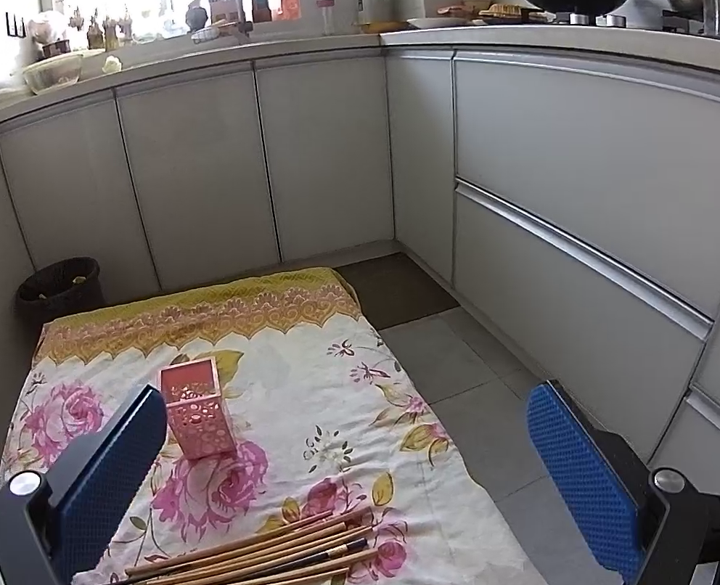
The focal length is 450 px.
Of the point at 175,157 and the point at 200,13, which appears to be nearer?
the point at 175,157

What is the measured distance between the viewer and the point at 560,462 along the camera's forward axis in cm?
9.8

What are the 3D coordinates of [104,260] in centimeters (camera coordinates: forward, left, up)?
(120.9, 77.9, 8.9)

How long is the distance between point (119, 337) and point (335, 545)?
1.784 ft

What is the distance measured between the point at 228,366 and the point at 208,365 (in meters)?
0.140

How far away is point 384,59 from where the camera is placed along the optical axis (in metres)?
1.232

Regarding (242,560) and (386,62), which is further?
(386,62)

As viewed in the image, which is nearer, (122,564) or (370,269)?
(122,564)

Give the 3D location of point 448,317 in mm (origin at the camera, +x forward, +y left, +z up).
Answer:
(1276, -254, -73)

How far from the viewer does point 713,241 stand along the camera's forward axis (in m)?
0.459

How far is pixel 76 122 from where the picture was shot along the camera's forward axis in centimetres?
99.3

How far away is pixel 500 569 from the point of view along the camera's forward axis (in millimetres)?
357

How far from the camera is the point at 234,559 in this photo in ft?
1.269

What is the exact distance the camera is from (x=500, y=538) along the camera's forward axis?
38.8 cm

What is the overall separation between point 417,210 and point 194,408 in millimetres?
1012

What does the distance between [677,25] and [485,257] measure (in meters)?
0.691

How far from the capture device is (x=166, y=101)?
1.070m

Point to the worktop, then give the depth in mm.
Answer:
(610,46), 502 mm
